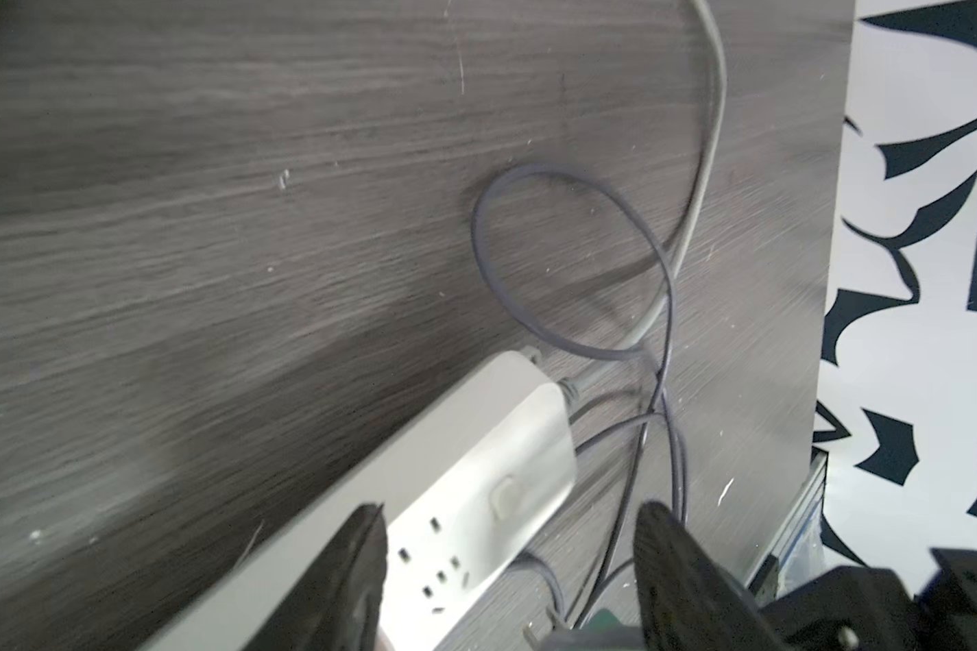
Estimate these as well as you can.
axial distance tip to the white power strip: 0.047 meters
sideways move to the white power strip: left by 0.010 meters
